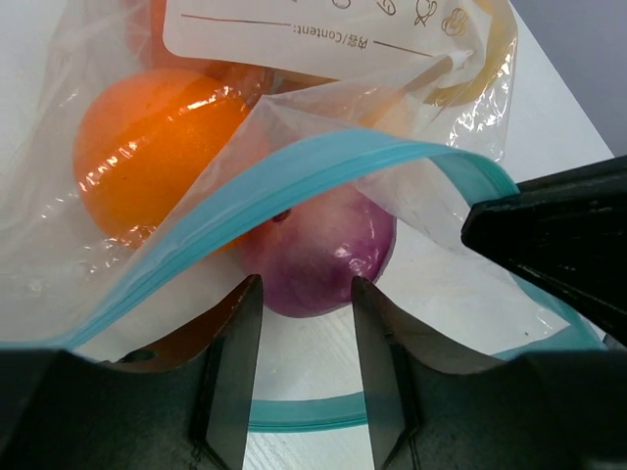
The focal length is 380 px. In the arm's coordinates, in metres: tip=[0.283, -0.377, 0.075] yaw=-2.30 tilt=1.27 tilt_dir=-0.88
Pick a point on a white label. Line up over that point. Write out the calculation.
White label: at (340, 39)
Spot straight below the gripper: (310, 288)
Offset right in the image ≈ -0.014 m, after correcting for the viewing angle (in raw pixels, the point is right of the landing spot)
Offset up in the image ≈ 0.073 m
Image right, in the arm's axes = (cos(yaw), sin(yaw)) = (cos(-2.30), sin(-2.30)) = (-0.666, -0.746)
Image up, in the arm's axes = (-sin(yaw), cos(yaw)) = (0.746, -0.666)
Move = offset right · image right + offset up · image up = -0.014 · (-0.666, -0.746) + 0.073 · (0.746, -0.666) = (0.064, -0.038) m
Target = tip + move = (0.283, -0.377) + (0.064, -0.038) = (0.347, -0.415) m
Distance to move = √(0.064² + (-0.038)²) = 0.074 m
Lined up before moving (within 0.02 m)? 0.074 ≥ 0.02, so no
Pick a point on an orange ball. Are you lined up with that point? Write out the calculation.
Orange ball: at (153, 131)
Spot straight below the gripper: (310, 288)
Offset right in the image ≈ -0.066 m
Offset up in the image ≈ 0.051 m
Image right, in the arm's axes = (cos(yaw), sin(yaw)) = (cos(-2.30), sin(-2.30)) = (-0.666, -0.746)
Image up, in the arm's axes = (-sin(yaw), cos(yaw)) = (0.746, -0.666)
Move = offset right · image right + offset up · image up = -0.066 · (-0.666, -0.746) + 0.051 · (0.746, -0.666) = (0.082, 0.015) m
Target = tip + move = (0.283, -0.377) + (0.082, 0.015) = (0.365, -0.362) m
Distance to move = √(0.082² + 0.015²) = 0.083 m
Lined up (within 0.02 m)? 0.083 ≥ 0.02, so no
